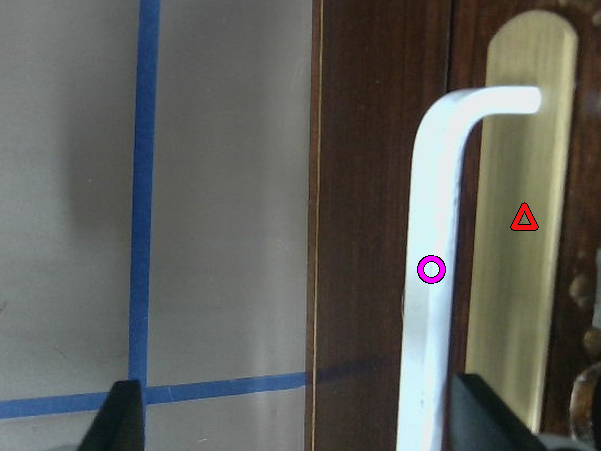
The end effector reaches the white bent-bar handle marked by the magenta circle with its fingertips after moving 3.8 centimeters to the right, 4.1 centimeters up and 1.2 centimeters back.
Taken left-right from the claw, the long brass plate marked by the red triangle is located 6.6 centimeters to the right.
